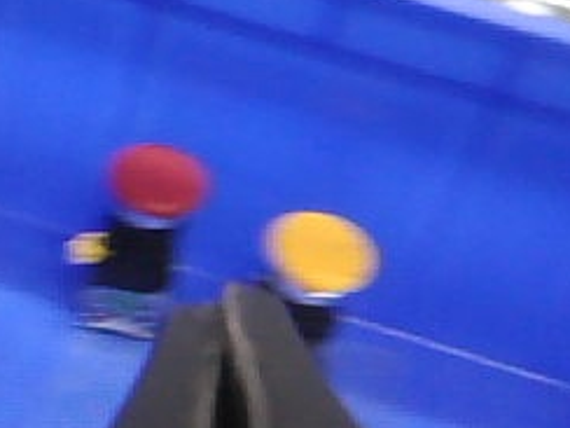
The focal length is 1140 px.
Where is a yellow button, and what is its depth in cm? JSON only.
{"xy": [321, 256], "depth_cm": 40.8}
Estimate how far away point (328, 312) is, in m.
0.413
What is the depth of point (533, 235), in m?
0.452
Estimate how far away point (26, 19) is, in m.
0.451
